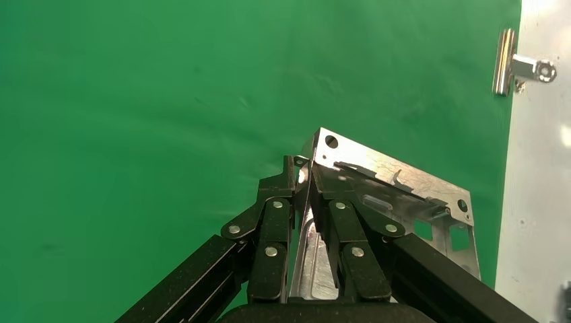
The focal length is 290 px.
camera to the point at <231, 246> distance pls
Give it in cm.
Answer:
I'd say 9.3 centimeters.
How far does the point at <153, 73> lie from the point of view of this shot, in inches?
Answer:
Approximately 9.8 inches.
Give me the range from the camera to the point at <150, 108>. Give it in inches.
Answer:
9.7 inches or so.
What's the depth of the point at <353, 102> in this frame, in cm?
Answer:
Somewhere near 28.8 centimeters.
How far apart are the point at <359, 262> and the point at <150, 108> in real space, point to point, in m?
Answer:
0.225 meters
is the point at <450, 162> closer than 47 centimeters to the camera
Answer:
Yep
